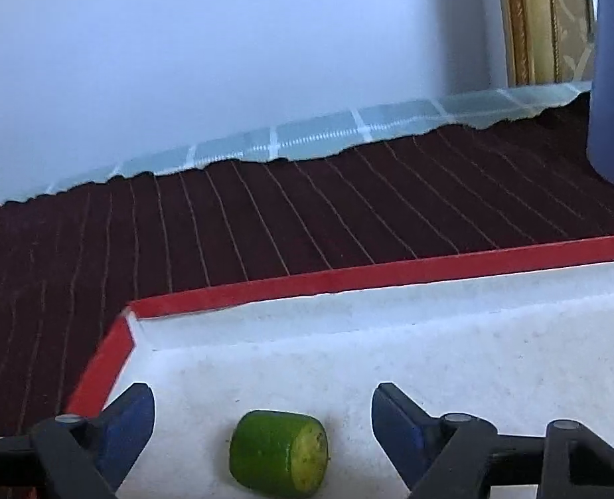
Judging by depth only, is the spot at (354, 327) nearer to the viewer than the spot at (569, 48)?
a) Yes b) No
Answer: a) Yes
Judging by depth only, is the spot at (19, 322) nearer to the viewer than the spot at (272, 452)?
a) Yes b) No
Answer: b) No
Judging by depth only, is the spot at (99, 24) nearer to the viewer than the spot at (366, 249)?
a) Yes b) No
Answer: b) No
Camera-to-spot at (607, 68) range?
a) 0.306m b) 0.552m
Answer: a) 0.306m
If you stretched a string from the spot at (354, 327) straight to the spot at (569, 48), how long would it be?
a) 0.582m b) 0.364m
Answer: a) 0.582m
